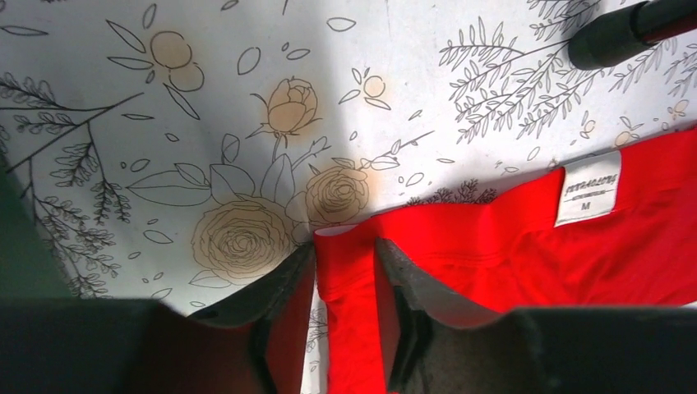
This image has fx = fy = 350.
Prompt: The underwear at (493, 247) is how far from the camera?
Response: 172 mm

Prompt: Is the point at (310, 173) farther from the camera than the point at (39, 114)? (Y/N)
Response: Y

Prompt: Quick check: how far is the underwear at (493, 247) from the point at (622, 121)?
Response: 86 mm

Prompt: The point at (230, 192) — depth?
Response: 127 mm

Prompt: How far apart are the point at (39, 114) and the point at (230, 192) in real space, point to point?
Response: 57 mm

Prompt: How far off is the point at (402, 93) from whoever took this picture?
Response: 128 mm

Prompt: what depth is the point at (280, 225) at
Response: 140 mm

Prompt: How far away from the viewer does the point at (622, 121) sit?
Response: 168 mm

